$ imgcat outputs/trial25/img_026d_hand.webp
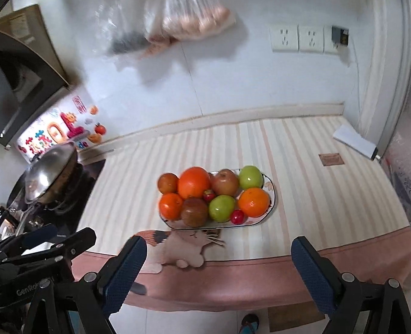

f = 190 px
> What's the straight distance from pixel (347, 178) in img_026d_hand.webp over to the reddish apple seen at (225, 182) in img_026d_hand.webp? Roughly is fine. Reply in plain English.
The vector from pixel (347, 178) in img_026d_hand.webp to the reddish apple seen at (225, 182) in img_026d_hand.webp has a length of 326 mm.
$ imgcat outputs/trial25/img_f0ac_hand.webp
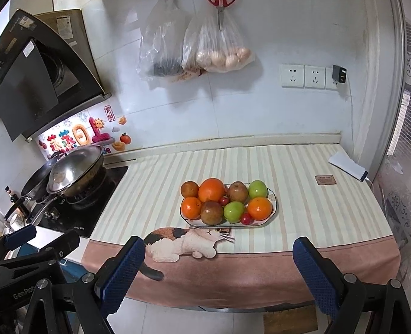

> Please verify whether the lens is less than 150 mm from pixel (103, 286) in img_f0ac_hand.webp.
Yes.
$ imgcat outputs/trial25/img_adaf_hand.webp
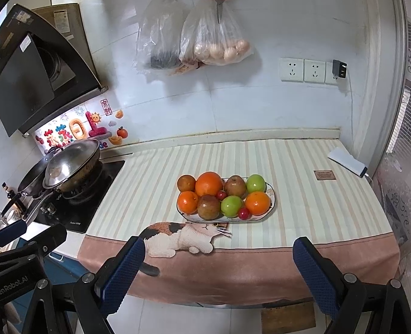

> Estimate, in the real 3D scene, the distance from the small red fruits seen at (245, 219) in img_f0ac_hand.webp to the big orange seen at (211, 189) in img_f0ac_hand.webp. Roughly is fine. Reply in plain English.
The direct distance between the small red fruits seen at (245, 219) in img_f0ac_hand.webp and the big orange seen at (211, 189) in img_f0ac_hand.webp works out to 123 mm.
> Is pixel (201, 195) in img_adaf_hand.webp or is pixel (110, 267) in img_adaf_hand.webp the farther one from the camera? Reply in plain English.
Between pixel (110, 267) in img_adaf_hand.webp and pixel (201, 195) in img_adaf_hand.webp, the one that lies farther from the camera is pixel (201, 195) in img_adaf_hand.webp.
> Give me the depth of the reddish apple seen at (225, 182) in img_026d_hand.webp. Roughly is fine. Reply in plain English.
Looking through the camera, the reddish apple seen at (225, 182) in img_026d_hand.webp is about 396 mm away.
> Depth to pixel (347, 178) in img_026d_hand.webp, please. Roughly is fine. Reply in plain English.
The distance between the camera and pixel (347, 178) in img_026d_hand.webp comes out to 385 mm.
